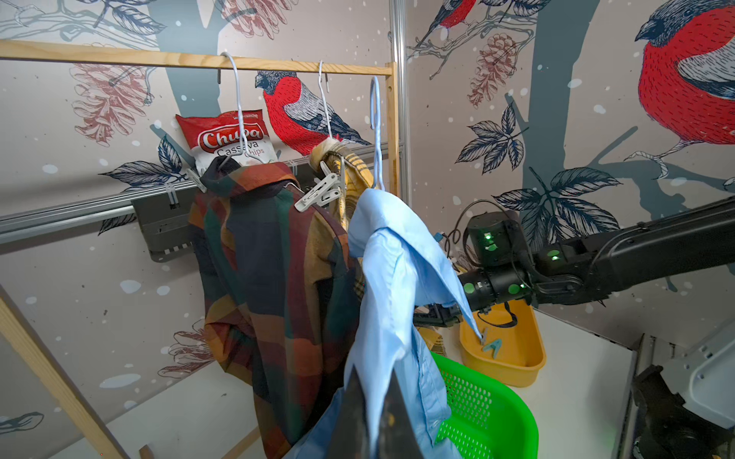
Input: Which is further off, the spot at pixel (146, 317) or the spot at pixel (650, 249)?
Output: I'd go with the spot at pixel (146, 317).
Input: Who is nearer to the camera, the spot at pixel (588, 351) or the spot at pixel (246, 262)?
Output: The spot at pixel (246, 262), by the look of it.
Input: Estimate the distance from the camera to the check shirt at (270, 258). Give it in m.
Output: It's 0.332 metres away.
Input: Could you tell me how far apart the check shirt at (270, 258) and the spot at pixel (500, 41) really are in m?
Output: Just about 0.750 metres.
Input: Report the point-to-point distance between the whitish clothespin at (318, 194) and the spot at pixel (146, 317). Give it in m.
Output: Roughly 0.582 metres.
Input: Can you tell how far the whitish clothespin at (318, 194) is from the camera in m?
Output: Looks like 0.302 metres.
